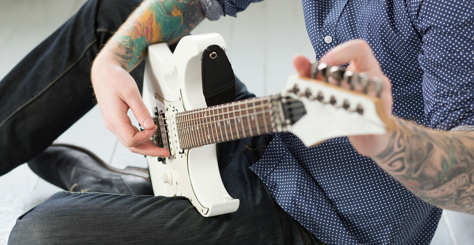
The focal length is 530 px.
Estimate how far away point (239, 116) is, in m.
0.658
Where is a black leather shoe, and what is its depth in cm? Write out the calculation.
Pixel: (87, 172)
Edges: (28, 161), (151, 186)
Apparent size = √((151 − 28)² + (186 − 161)²) = 126 px
Real size ≈ 25.9 cm
Depth = focal length × real size / apparent size = 530 × 25.9 / 126 = 108.9 cm
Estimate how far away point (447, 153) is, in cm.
60.9
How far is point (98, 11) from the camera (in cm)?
98.3
